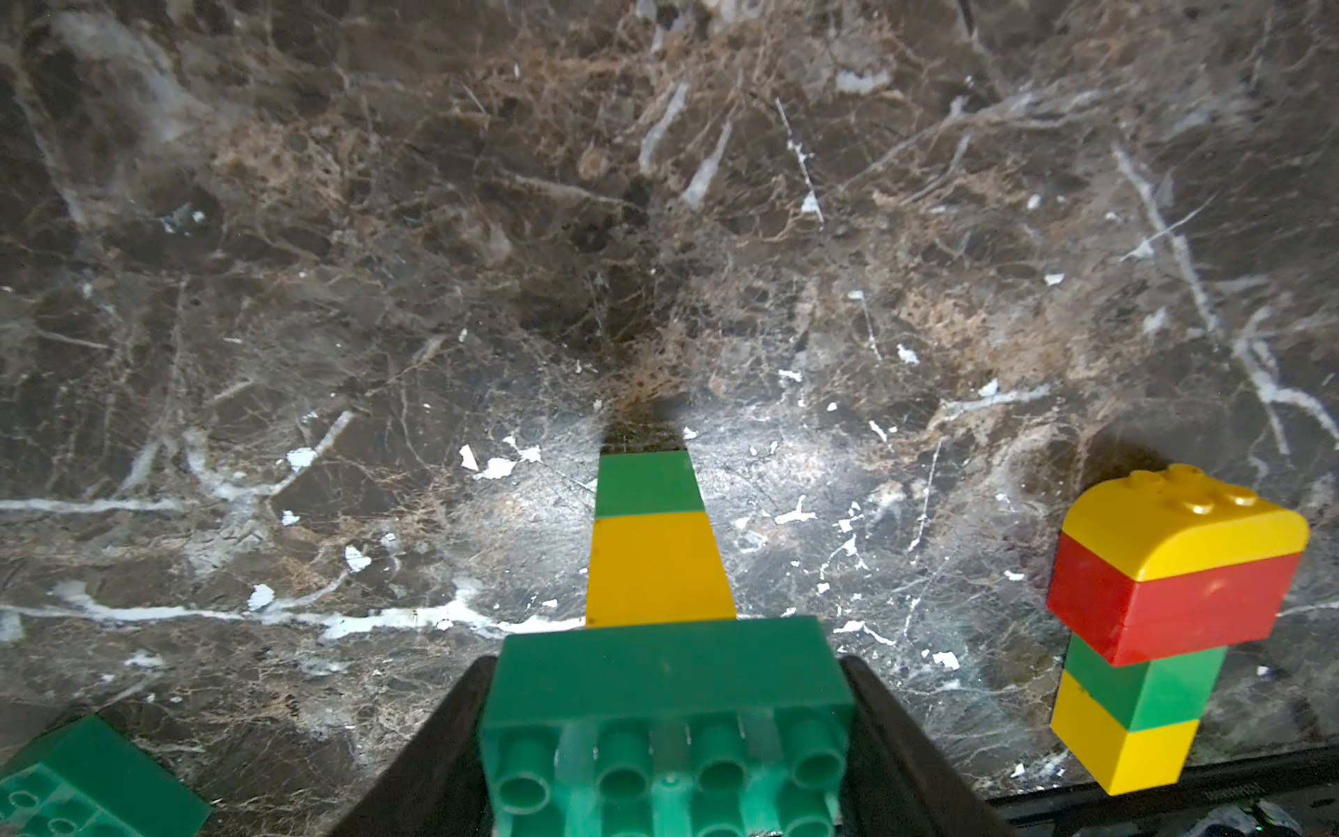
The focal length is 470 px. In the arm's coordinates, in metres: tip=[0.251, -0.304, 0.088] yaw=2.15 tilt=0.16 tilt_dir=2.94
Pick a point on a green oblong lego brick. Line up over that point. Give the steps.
Green oblong lego brick: at (666, 681)
Spot straight below the gripper: (663, 683)
Gap right in the picture: about 0.000 m
Gap up in the picture: about 0.011 m
Picture right, in the arm's axes = (cos(yaw), sin(yaw)) = (cos(2.15), sin(2.15)) = (-0.547, 0.837)
Picture up, in the arm's axes = (-sin(yaw), cos(yaw)) = (-0.837, -0.547)
Move = gap right * picture right + gap up * picture up = 0.000 * (-0.547, 0.837) + 0.011 * (-0.837, -0.547) = (-0.009, -0.006) m
Goal = tip + move = (0.251, -0.304) + (-0.009, -0.006) = (0.242, -0.310) m
Distance to move = sqrt((-0.009)^2 + (-0.006)^2) = 0.011 m
Lined up before moving (within 0.02 m)? 0.011 < 0.02, so yes
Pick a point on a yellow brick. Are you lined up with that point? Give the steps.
Yellow brick: at (654, 568)
Spot straight below the gripper: (663, 683)
Gap right in the picture: about 0.001 m
Gap up in the picture: about 0.010 m
Picture right, in the arm's axes = (cos(yaw), sin(yaw)) = (cos(2.15), sin(2.15)) = (-0.547, 0.837)
Picture up, in the arm's axes = (-sin(yaw), cos(yaw)) = (-0.837, -0.547)
Move = gap right * picture right + gap up * picture up = 0.001 * (-0.547, 0.837) + 0.010 * (-0.837, -0.547) = (-0.009, -0.005) m
Goal = tip + move = (0.251, -0.304) + (-0.009, -0.005) = (0.242, -0.309) m
Distance to move = sqrt((-0.009)^2 + (-0.005)^2) = 0.010 m
Lined up (within 0.02 m)? 0.010 < 0.02, so yes
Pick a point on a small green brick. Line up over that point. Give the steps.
Small green brick: at (648, 482)
Spot straight below the gripper: (663, 683)
Gap right in the picture: about 0.003 m
Gap up in the picture: about 0.011 m
Picture right, in the arm's axes = (cos(yaw), sin(yaw)) = (cos(2.15), sin(2.15)) = (-0.547, 0.837)
Picture up, in the arm's axes = (-sin(yaw), cos(yaw)) = (-0.837, -0.547)
Move = gap right * picture right + gap up * picture up = 0.003 * (-0.547, 0.837) + 0.011 * (-0.837, -0.547) = (-0.011, -0.004) m
Goal = tip + move = (0.251, -0.304) + (-0.011, -0.004) = (0.240, -0.308) m
Distance to move = sqrt((-0.011)^2 + (-0.004)^2) = 0.012 m
Lined up before moving (within 0.02 m)? 0.012 < 0.02, so yes
